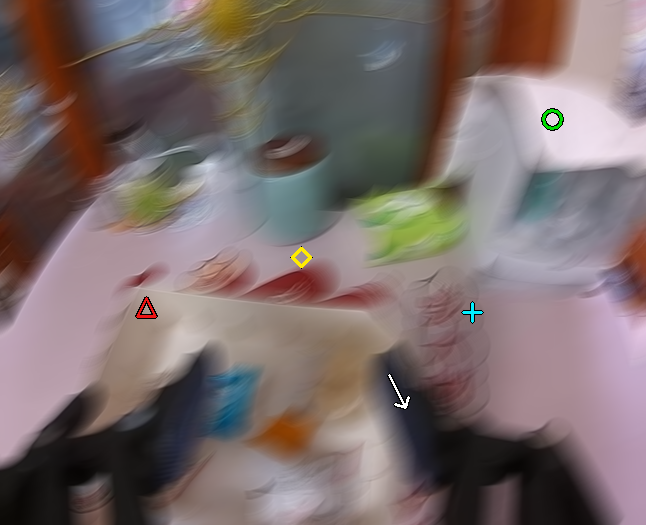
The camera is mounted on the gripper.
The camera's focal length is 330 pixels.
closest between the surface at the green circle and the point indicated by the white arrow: The point indicated by the white arrow.
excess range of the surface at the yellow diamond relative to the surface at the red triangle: 124 mm.
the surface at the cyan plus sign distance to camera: 416 mm.
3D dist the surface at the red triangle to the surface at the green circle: 498 mm.
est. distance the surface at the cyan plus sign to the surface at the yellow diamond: 261 mm.
